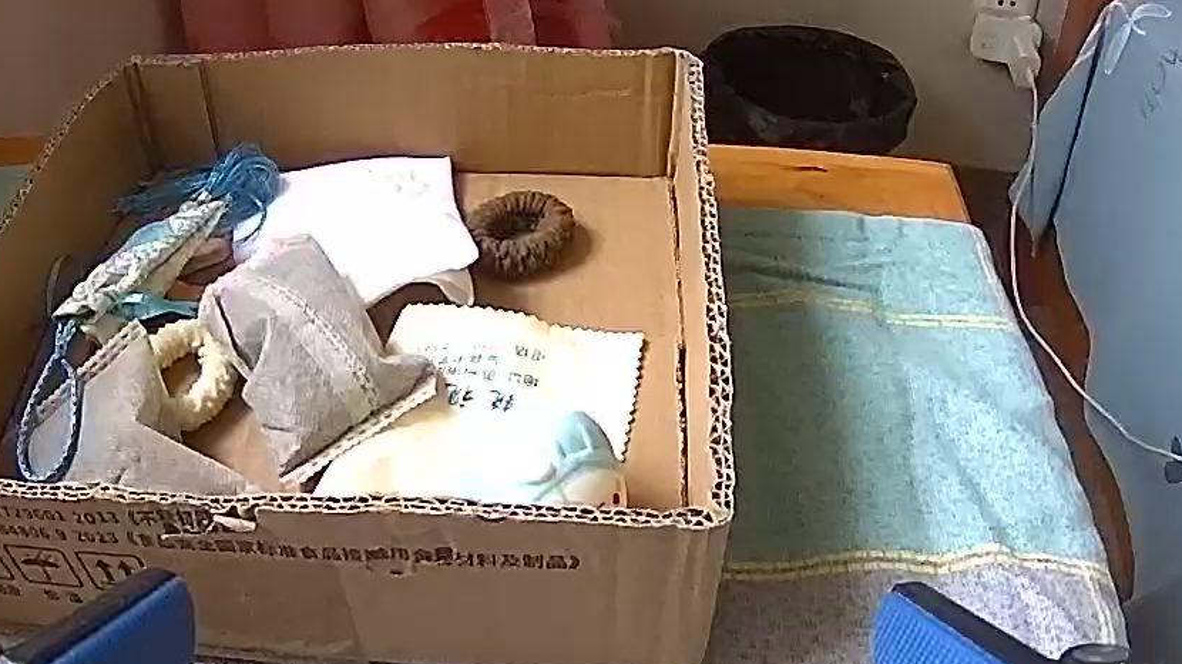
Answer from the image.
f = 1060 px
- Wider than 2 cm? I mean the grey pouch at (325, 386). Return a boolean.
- true
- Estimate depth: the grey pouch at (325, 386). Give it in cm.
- It's about 33.0 cm away.
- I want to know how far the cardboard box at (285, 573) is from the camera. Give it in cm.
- Estimated at 26.5 cm.
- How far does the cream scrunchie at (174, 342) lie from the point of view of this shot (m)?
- It's 0.356 m away.
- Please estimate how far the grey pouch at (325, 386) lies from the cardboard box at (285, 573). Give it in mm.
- I get 79 mm.
